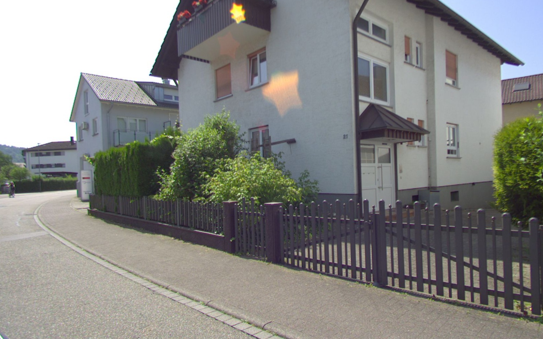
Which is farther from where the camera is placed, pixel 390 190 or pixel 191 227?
pixel 390 190

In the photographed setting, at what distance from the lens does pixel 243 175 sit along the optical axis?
735 cm

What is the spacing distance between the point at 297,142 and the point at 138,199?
5.26 m

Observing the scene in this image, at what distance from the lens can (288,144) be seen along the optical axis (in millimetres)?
11352

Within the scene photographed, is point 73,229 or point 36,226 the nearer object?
point 73,229

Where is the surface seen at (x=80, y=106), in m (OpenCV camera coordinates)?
(-16.80, -5.42, 30.92)

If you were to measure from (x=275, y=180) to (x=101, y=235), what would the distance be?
5.51 meters

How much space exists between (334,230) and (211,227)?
9.51ft

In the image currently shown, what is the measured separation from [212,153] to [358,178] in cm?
405

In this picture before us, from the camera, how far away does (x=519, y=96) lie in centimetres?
2683

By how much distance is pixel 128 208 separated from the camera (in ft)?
37.3

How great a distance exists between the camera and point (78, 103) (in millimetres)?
31507

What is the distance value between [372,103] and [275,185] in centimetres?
454

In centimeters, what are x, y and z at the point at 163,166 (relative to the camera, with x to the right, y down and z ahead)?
(-339, -7, 1098)

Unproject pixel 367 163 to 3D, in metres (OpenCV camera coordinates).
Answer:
(2.85, -0.17, 10.09)

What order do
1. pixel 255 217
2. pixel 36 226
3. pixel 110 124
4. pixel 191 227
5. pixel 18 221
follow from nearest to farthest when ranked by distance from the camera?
pixel 255 217 → pixel 191 227 → pixel 36 226 → pixel 18 221 → pixel 110 124

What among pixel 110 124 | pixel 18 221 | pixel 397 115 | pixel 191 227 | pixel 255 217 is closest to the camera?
pixel 255 217

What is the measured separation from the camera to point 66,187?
6213 cm

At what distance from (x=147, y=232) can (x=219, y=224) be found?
3.28 meters

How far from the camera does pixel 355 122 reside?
9522mm

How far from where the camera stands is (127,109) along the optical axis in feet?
90.8

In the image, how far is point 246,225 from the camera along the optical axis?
6946 millimetres

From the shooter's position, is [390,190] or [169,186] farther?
[390,190]
